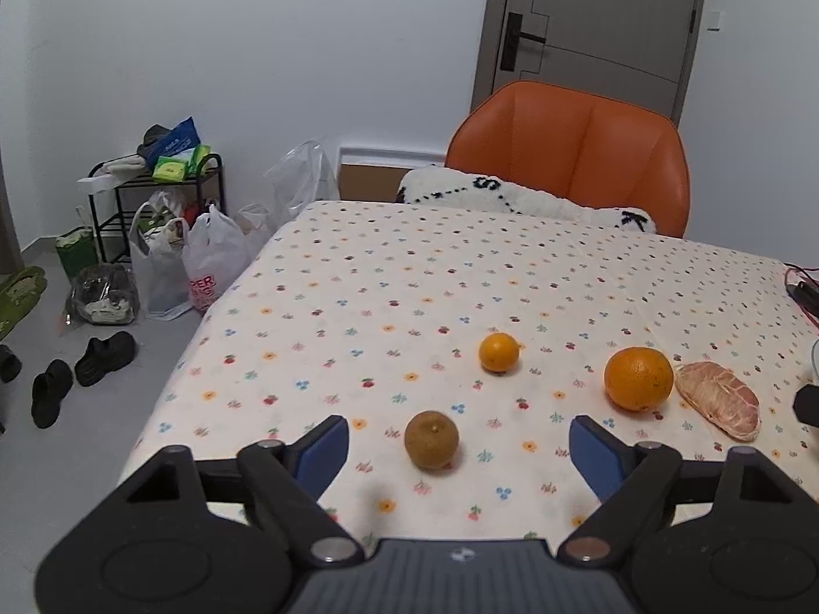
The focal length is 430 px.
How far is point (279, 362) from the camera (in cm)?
24.5
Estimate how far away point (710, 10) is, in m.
1.217
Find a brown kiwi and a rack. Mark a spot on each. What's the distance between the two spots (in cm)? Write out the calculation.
Brown kiwi: at (431, 447), depth ≈ 19.0 cm
Rack: at (120, 210), depth ≈ 152.6 cm
Gap across the image ≈ 170.0 cm
Depth gap = 152.6 - 19.0 = 133.6 cm
Distance = √(gap across the image² + depth gap²) = √(170.0² + 133.6²) = 216.2 cm
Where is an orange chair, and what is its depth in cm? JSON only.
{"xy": [574, 155], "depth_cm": 81.2}
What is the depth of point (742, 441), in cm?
23.4
